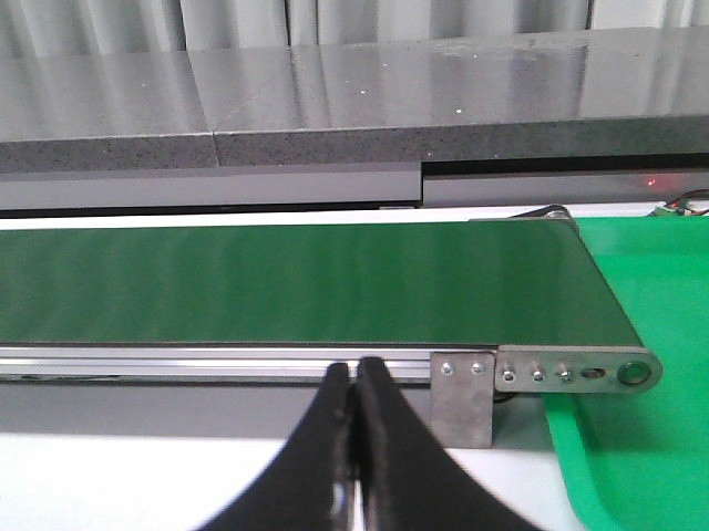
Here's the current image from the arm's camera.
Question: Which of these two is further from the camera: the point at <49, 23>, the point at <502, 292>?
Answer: The point at <49, 23>

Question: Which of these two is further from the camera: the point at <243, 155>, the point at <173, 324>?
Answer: The point at <243, 155>

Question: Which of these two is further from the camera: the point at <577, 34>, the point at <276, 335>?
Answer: The point at <577, 34>

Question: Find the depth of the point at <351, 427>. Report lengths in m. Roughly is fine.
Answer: 0.09 meters

